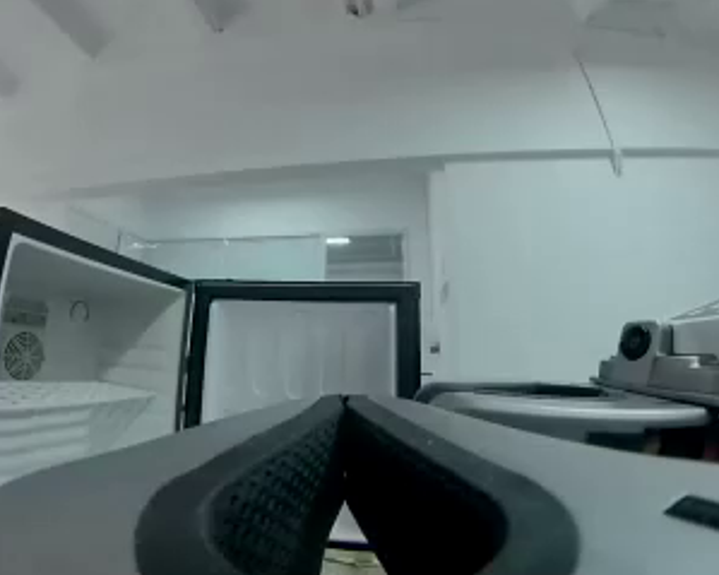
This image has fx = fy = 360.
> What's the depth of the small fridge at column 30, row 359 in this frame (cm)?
Approximately 57.6 centimeters.
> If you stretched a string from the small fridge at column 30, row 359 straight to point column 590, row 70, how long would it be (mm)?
Approximately 3426 millimeters.
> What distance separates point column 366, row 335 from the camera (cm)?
Approximately 69.4 centimeters.
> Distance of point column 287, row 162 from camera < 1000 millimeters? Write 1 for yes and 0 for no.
0
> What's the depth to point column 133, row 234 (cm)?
Approximately 376.4 centimeters.
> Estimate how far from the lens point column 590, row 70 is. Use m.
Approximately 2.214 meters.
